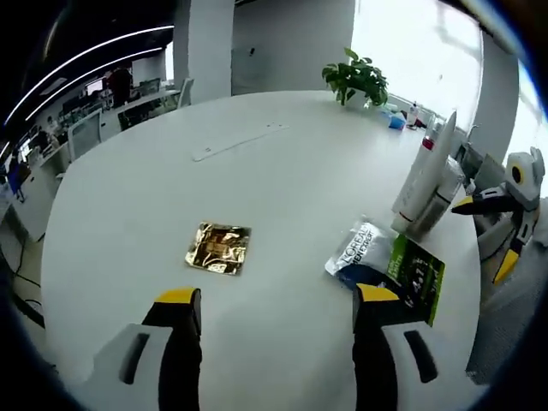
> Is the distance from the camera to the spot at pixel (x=147, y=300) smaller than the distance from the camera to the spot at pixel (x=228, y=221)?
yes
> Is the spot at pixel (x=374, y=184) more than 40cm from where the picture was taken?
no
> Work out which of the spot at pixel (x=207, y=263) and the spot at pixel (x=305, y=80) is closer to the camera.
the spot at pixel (x=207, y=263)
> Between the spot at pixel (x=305, y=80) and the spot at pixel (x=228, y=221), what's the distance?
279cm
> Report the depth value at the spot at pixel (x=366, y=65).
64cm
> Find the distance between the spot at pixel (x=366, y=65) and the spot at pixel (x=207, y=263).
106cm
> Depth to the spot at pixel (x=339, y=92), please.
78cm
> Q: distance between the spot at pixel (x=147, y=300) and the spot at pixel (x=374, y=184)?
38cm
